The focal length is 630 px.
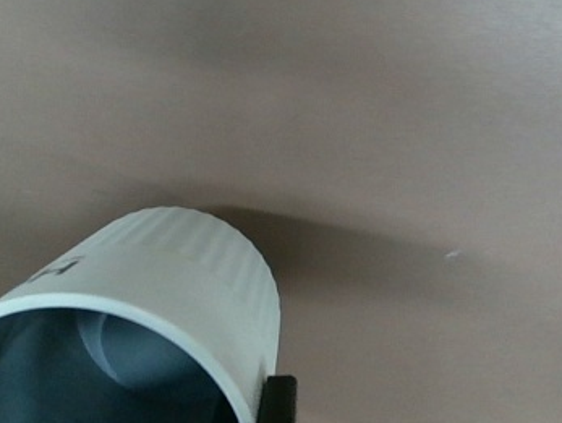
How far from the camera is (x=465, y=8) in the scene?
19.5 cm

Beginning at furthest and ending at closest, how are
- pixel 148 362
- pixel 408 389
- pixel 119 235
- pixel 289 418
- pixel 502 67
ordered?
pixel 408 389 > pixel 148 362 > pixel 502 67 > pixel 119 235 > pixel 289 418

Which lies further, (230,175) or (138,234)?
(230,175)

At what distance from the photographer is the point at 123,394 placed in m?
0.217

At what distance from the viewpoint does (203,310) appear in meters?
0.143

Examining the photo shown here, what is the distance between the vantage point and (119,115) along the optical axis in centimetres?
22.9

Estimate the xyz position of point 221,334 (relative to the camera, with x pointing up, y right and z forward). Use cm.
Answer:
(-2.7, -1.3, 14.1)

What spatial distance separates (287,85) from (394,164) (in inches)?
1.81

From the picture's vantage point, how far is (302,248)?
0.233 meters

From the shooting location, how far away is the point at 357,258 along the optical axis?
23.0cm

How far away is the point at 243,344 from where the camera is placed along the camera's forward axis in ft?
0.487

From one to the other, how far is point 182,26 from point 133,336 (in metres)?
0.108

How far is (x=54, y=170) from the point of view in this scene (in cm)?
24.2

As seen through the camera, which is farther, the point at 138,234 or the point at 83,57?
the point at 83,57

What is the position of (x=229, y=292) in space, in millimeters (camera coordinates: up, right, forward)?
(-21, -13, 163)

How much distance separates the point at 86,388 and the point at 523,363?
0.154 metres

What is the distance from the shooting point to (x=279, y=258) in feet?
0.775

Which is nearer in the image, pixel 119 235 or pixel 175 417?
pixel 119 235

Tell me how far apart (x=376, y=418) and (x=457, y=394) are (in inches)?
1.32

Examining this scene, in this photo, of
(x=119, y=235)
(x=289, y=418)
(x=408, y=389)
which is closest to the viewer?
(x=289, y=418)

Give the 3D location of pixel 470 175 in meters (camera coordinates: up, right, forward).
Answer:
(0.012, 0.065, 0.212)

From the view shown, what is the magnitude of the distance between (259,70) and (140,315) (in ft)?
0.368

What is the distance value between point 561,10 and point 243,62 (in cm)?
10.4
